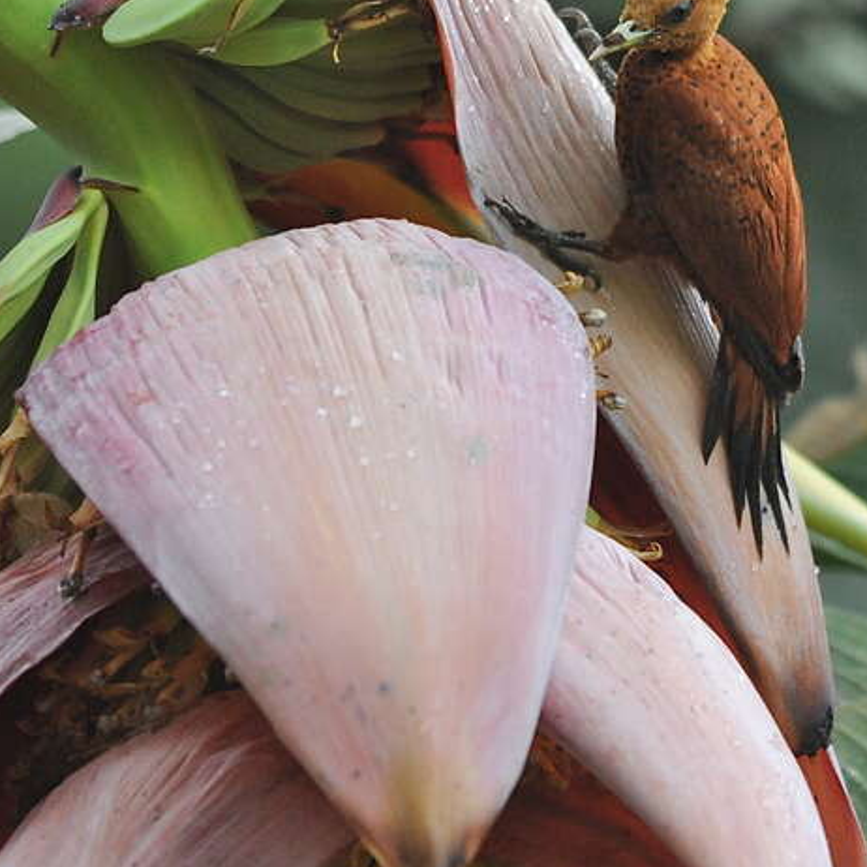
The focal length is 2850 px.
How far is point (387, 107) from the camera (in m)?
0.999
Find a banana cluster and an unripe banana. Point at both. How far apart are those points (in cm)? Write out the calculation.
Banana cluster: at (297, 45), depth ≈ 95.9 cm
Unripe banana: at (203, 4), depth ≈ 93.7 cm
Difference across the image ≈ 3.3 cm
Depth difference = 95.9 - 93.7 = 2.2 cm
Straight-line distance = sqrt(difference across the image^2 + depth difference^2) = sqrt(3.3^2 + 2.2^2) = 4.0 cm
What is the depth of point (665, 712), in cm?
79.3
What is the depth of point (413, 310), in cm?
81.9
